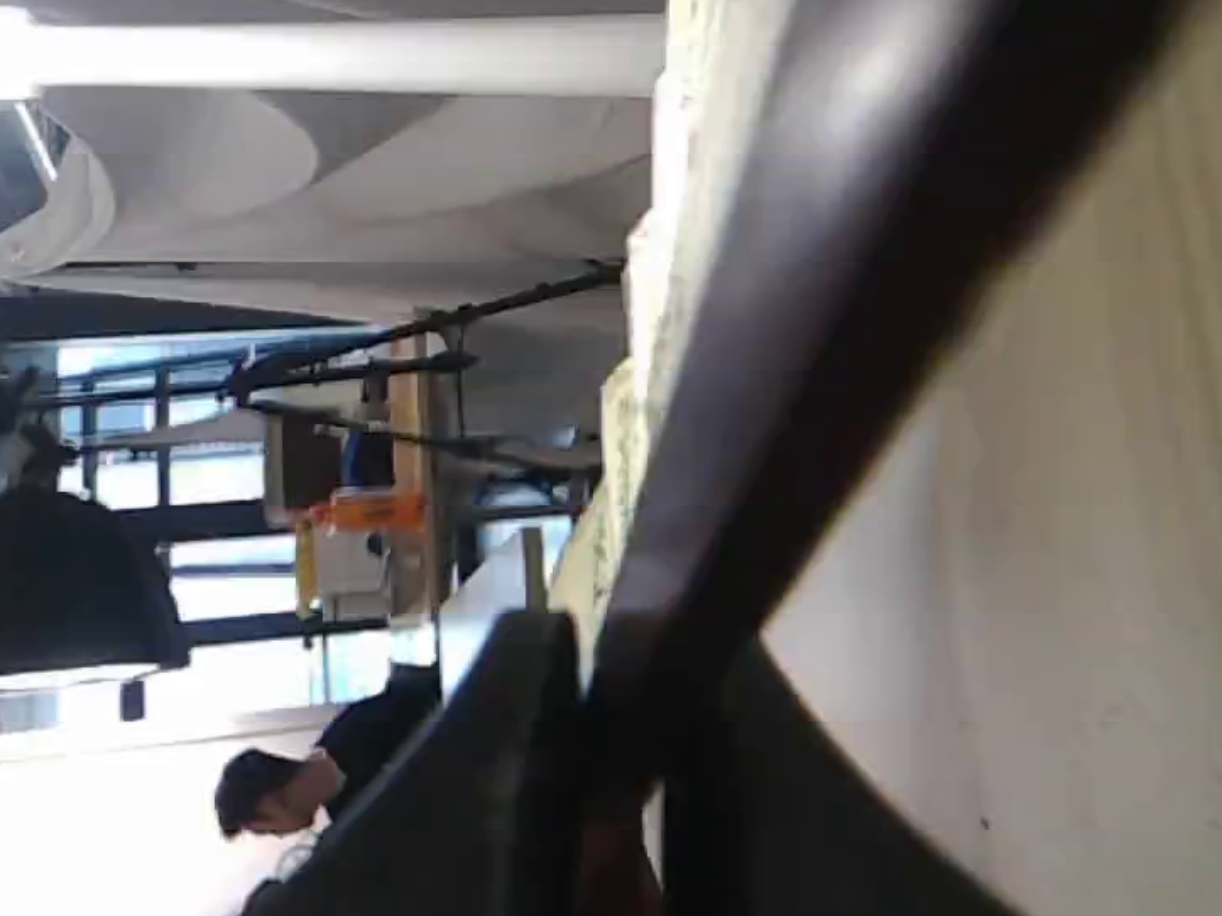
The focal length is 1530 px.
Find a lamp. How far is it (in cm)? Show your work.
Location: (32, 595)
Endpoints: (9, 490), (33, 690)
Size in pixels = sqrt((33 - 9)**2 + (690 - 490)**2) = 201 px
Actual size ~ 50.2 cm
Distance from the camera = focal length * actual size / size in pixels = 1530 * 50.2 / 201 = 382.1 cm
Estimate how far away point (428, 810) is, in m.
0.083
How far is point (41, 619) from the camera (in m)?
3.648
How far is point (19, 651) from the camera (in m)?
3.608
